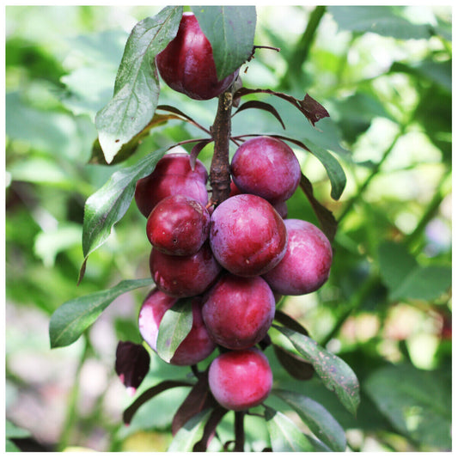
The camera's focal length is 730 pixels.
* **Euclidean distance the green leaf at x=137, y=82 to the plum at x=302, y=260 (cm):** 13.2
* **3D dist the cluster of plums at x=224, y=240 to the ripe purple plum at x=192, y=63 (cm):** 9.2
* **object width the cluster of plums at x=224, y=240 (cm):** 9.1
* **object length the green leaf at x=137, y=82 (cm):** 8.2
* **physically larger of the ripe purple plum at x=192, y=63, the cluster of plums at x=224, y=240:** cluster of plums
* **physical length of the plum at x=302, y=260 (cm):** 4.2
* **the plum at x=302, y=260 distance to camera (cm):** 40.3
